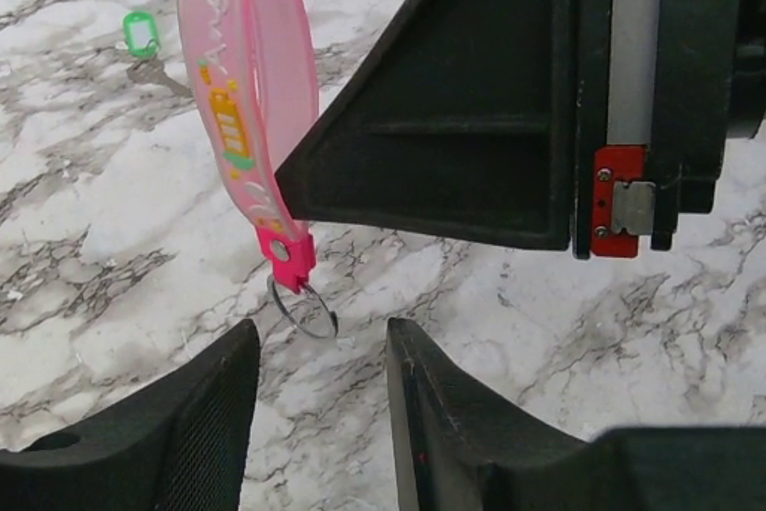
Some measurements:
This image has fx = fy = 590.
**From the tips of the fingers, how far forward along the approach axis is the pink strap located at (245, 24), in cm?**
About 3.4 cm

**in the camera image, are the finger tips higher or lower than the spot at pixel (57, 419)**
Higher

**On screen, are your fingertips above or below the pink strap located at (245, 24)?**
Below

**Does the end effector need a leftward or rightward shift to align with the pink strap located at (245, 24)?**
Left

